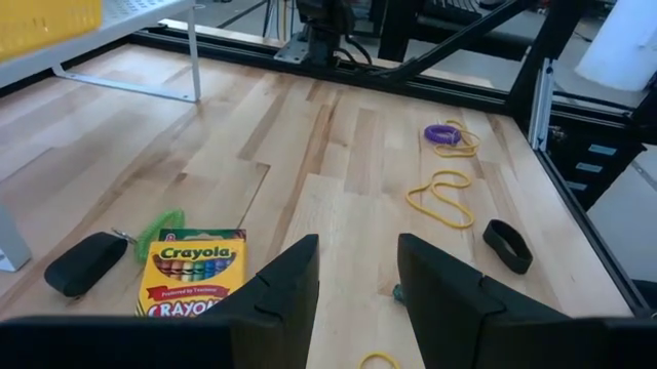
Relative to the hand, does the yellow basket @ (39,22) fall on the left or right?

Hmm, left.

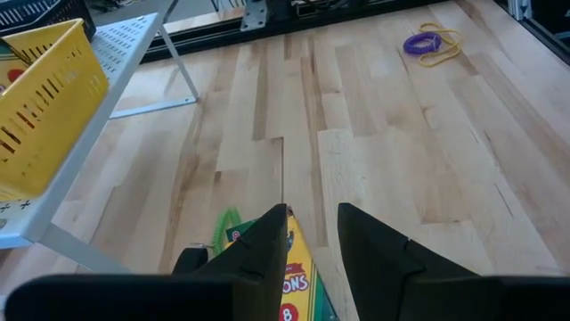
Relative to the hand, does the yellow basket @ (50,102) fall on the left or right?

Hmm, left.

